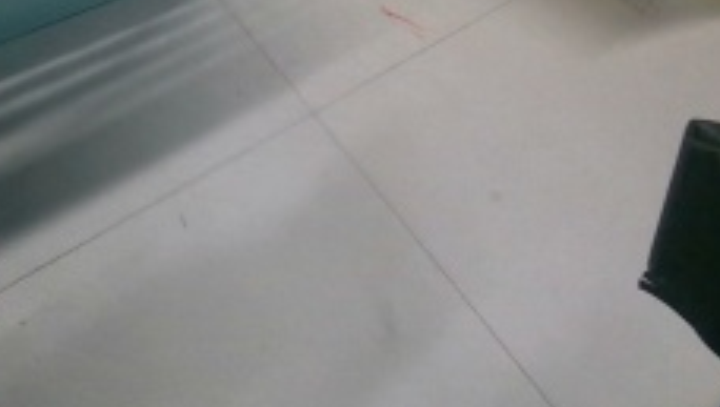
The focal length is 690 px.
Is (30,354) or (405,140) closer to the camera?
(30,354)

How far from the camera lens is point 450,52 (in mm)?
186

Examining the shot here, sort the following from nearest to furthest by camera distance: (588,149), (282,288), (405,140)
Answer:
(282,288) → (405,140) → (588,149)

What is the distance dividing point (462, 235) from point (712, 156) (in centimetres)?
8.1

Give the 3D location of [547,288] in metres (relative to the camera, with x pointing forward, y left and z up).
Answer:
(0.163, -0.042, -0.019)

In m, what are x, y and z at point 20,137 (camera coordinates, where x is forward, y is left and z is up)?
(0.132, 0.069, 0.014)

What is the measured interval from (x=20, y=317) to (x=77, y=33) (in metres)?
0.066

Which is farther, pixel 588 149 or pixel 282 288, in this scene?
pixel 588 149

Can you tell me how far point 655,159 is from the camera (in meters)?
0.196

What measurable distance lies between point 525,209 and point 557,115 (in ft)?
0.110

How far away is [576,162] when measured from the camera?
7.27 inches

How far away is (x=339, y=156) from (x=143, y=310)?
0.058m

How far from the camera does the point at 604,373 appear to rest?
159 mm

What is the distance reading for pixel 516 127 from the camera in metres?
0.183

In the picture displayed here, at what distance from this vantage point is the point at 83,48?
146 mm

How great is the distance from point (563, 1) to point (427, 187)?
8.7cm

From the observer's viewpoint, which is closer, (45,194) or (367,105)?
(45,194)

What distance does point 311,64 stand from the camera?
0.168 m

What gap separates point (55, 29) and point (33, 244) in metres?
0.052

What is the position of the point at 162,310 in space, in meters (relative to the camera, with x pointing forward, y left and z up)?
(0.128, 0.038, -0.021)

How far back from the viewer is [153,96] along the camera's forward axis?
0.484ft

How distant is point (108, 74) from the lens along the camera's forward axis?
14.6 centimetres

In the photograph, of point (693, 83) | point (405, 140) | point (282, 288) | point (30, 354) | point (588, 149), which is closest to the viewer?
point (30, 354)
